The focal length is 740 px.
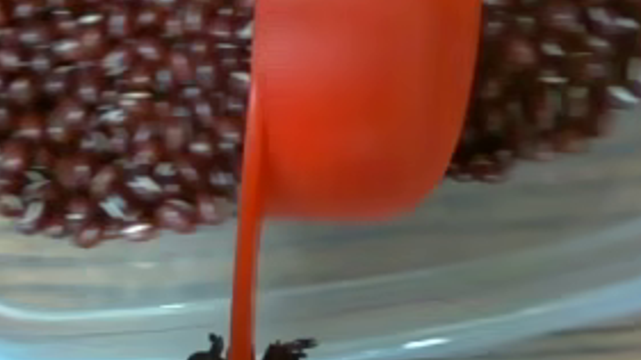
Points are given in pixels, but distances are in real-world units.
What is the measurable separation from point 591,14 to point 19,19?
0.11m

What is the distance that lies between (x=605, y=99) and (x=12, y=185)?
11.5 cm

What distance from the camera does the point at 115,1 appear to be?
0.467 ft

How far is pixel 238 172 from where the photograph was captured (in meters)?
0.15

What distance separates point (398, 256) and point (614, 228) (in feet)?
0.17

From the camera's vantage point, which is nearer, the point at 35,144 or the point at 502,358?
the point at 35,144

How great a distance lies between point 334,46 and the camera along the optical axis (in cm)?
9.7

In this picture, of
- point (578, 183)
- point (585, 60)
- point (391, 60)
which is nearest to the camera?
point (391, 60)

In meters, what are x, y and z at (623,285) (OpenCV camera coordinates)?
(0.073, 0.025, 0.187)

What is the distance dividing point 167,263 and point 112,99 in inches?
2.23

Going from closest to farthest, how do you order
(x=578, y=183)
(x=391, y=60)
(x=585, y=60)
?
(x=391, y=60)
(x=585, y=60)
(x=578, y=183)

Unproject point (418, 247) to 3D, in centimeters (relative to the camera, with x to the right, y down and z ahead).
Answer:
(2.3, 1.6, 18.6)

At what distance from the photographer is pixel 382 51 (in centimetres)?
9.9

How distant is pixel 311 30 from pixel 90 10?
0.07 metres

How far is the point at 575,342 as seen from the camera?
0.19 m

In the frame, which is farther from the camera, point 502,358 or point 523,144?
point 502,358

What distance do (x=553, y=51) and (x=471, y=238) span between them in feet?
0.19

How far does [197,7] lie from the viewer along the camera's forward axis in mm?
144

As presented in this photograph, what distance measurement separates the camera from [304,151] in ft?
0.34

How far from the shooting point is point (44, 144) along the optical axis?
14.5cm

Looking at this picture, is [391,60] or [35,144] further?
[35,144]

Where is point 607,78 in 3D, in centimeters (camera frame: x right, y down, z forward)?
(5.2, -1.9, 13.9)

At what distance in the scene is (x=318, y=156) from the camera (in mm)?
103
